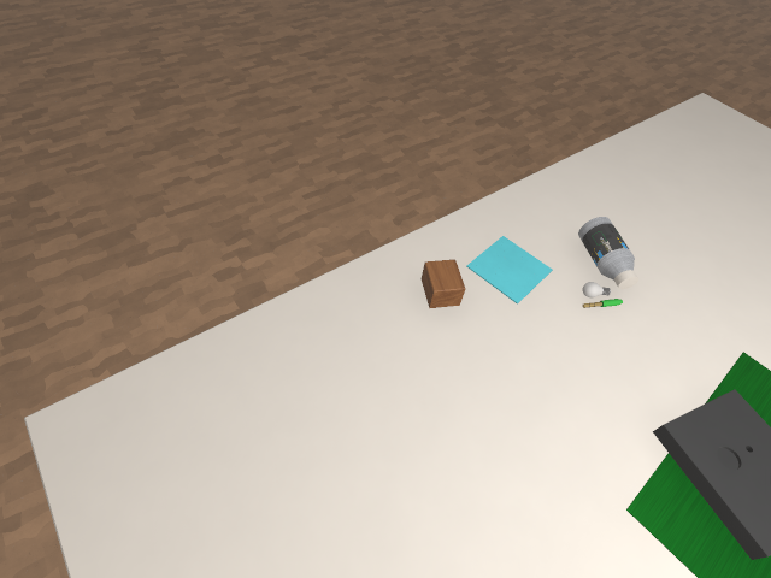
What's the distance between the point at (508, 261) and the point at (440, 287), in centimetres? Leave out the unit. 15.5
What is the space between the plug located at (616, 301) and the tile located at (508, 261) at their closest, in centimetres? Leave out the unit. 6.8
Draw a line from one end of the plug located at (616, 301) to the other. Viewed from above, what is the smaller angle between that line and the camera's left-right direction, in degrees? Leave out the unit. 11
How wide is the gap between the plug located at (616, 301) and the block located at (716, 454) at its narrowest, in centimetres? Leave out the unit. 16.9
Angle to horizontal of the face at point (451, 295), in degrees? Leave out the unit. 88
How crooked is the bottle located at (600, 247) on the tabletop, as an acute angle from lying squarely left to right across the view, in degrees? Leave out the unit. 80
